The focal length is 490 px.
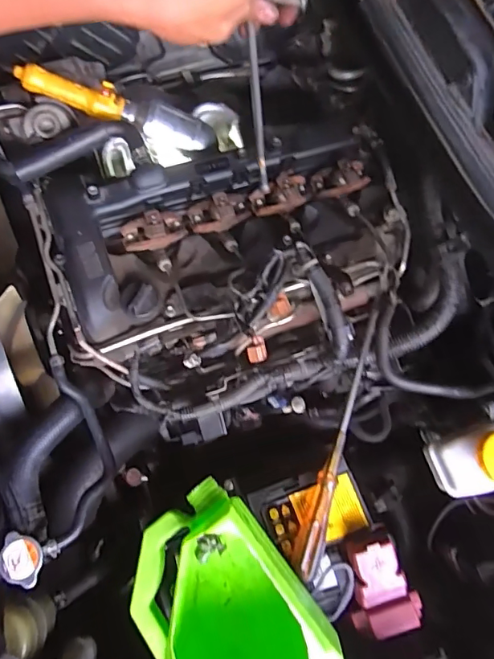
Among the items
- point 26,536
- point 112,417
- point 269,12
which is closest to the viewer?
point 269,12

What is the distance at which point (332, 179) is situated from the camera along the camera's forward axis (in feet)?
2.348

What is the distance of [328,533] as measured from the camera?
60.1cm

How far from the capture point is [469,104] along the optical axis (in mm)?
569

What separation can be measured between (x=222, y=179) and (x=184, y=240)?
10.1 cm

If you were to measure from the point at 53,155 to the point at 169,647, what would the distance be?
0.593 m

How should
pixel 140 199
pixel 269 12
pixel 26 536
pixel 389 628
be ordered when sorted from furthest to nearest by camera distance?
pixel 140 199
pixel 389 628
pixel 26 536
pixel 269 12

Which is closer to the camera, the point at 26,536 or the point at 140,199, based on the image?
the point at 26,536

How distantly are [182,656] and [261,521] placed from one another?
175 millimetres

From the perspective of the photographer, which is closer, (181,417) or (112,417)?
(181,417)

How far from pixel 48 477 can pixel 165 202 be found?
0.423m

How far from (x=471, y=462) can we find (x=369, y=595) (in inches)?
7.31

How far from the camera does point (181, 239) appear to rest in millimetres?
667

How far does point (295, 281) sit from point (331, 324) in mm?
90

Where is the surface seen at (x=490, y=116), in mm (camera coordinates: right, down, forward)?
(275, -250, 574)

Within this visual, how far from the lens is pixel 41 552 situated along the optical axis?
0.525 meters

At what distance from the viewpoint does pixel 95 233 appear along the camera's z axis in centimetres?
61.7

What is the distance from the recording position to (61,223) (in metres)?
0.603

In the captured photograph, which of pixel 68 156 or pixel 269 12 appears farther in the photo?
pixel 68 156

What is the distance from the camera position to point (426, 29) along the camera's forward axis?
596 millimetres

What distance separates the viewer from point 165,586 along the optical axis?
55.1cm

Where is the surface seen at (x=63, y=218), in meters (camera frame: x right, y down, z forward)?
(-0.244, -0.149, 0.603)

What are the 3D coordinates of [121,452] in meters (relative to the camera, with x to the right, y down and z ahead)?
(-0.184, 0.170, 0.690)
